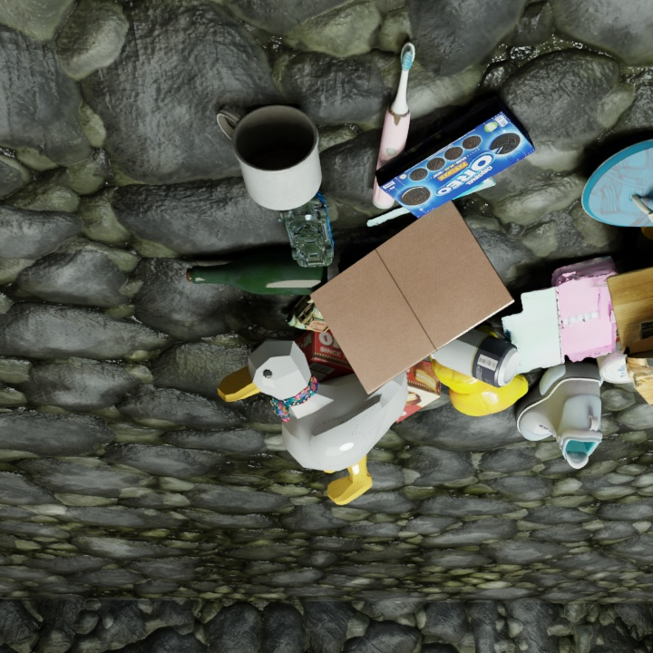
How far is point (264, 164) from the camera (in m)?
0.803
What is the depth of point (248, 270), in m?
1.013
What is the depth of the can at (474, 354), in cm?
116.2
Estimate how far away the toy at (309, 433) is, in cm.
117.0
